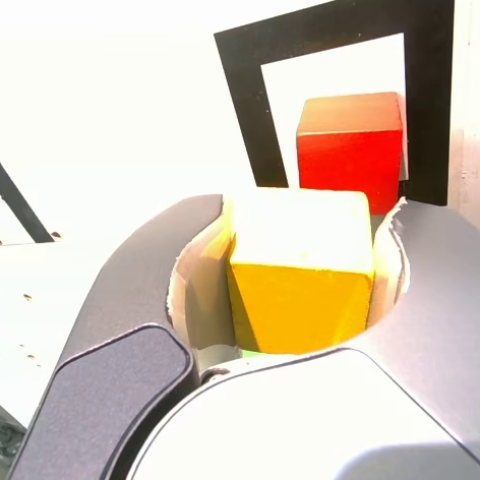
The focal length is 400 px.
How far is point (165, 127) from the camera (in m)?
0.217
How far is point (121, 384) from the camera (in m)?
0.066
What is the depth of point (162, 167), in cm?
23.4
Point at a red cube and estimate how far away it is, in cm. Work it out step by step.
Location: (350, 134)
Edge pixels: (297, 153), (401, 153)
Span in pixels = 401 - 297 = 104 px
Real span ≈ 4.0 cm
Distance = focal length · real span / span in pixels = 400 · 4.0 / 104 = 15.4 cm
